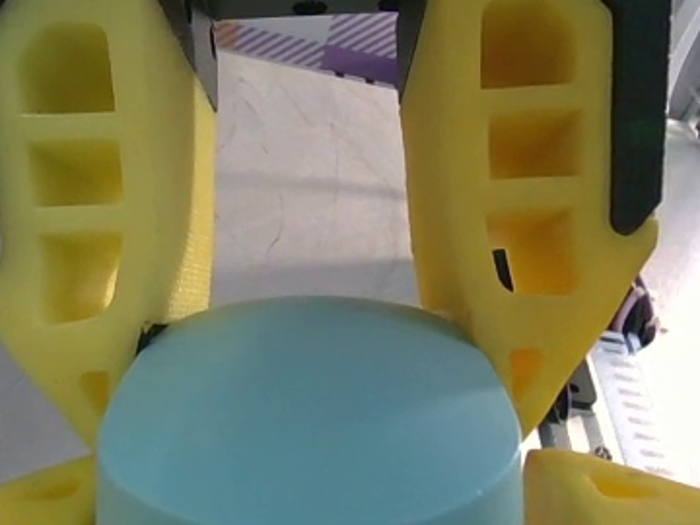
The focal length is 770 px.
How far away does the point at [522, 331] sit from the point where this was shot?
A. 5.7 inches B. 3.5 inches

B.

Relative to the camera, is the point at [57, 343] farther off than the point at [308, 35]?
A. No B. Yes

A.

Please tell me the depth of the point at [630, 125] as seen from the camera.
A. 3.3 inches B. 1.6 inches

A.

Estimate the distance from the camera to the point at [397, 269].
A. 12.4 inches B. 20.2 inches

B.

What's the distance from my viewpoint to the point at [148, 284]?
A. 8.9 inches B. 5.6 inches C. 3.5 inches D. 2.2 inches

C.

